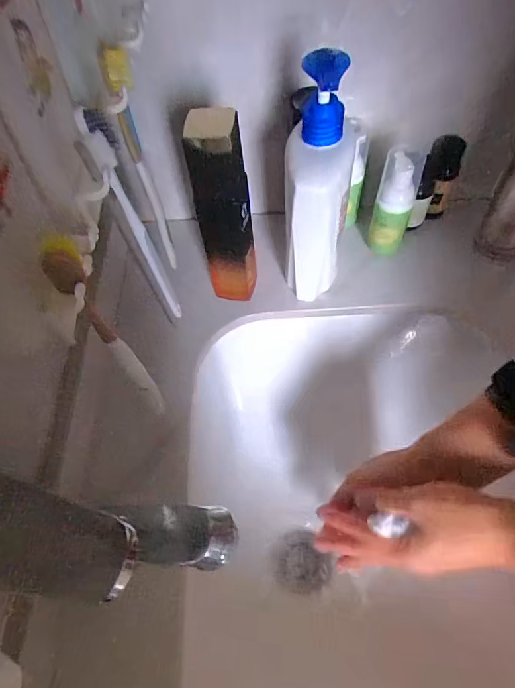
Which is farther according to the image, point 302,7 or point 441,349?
point 441,349

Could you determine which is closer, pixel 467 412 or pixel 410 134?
pixel 467 412

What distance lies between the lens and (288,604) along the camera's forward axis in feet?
1.303

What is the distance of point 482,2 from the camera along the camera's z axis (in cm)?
33.9

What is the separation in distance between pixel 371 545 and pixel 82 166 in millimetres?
319

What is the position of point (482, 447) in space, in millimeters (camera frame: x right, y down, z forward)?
(164, 75, 315)

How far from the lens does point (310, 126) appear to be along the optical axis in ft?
1.047

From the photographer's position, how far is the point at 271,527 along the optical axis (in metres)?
0.458

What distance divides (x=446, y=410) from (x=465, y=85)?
0.319 meters

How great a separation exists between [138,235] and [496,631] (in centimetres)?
41.1

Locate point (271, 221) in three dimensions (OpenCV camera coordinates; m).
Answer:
(0.016, -0.144, 0.511)

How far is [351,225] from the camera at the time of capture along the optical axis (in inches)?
18.94

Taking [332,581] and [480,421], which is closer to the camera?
[480,421]

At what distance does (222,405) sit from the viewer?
0.463 metres

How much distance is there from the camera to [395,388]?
47.5 cm

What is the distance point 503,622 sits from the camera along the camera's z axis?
349mm

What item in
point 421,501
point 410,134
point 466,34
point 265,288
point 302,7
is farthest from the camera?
point 265,288

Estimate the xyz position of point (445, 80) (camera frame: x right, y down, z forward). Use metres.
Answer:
(0.171, -0.239, 0.406)

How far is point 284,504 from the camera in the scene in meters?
0.475

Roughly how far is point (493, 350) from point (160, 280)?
1.087 feet

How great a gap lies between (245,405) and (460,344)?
22.9cm

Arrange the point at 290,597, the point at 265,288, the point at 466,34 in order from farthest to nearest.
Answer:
the point at 265,288
the point at 290,597
the point at 466,34

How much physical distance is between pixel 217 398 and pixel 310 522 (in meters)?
0.169
